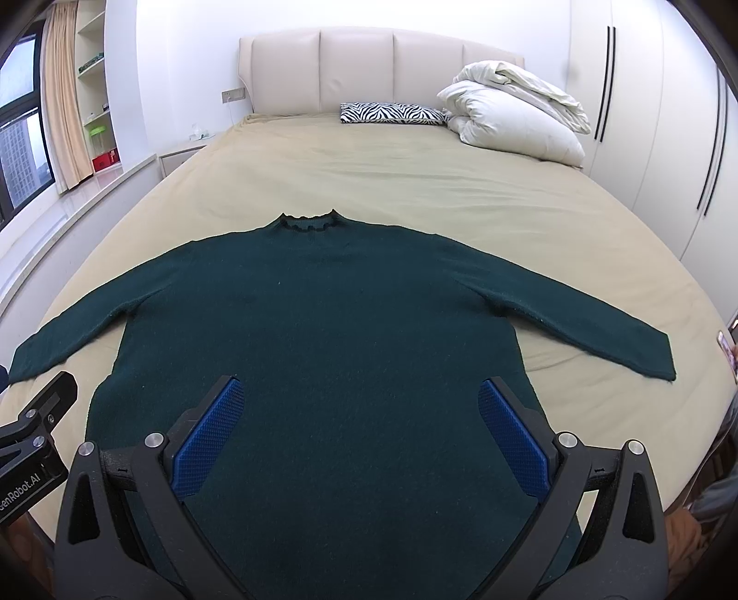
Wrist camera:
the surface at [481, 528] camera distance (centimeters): 13.7
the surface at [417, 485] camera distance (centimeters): 16.5
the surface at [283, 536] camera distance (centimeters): 13.6
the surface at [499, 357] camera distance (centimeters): 23.3
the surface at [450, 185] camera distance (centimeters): 54.7
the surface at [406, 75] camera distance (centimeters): 131.9
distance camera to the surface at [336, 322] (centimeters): 26.2
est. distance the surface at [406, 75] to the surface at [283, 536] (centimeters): 196.6
